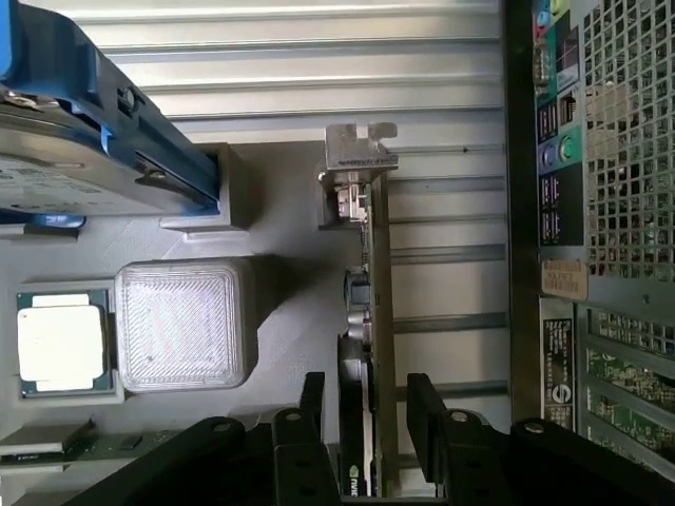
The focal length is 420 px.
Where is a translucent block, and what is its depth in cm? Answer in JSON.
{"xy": [185, 322], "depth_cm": 8.9}
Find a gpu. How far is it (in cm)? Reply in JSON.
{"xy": [374, 274], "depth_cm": 15.3}
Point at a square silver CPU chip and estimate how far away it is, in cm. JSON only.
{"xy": [62, 342], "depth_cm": 21.0}
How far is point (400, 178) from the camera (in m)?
0.236
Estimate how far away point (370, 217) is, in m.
0.150
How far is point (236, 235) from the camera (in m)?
0.227
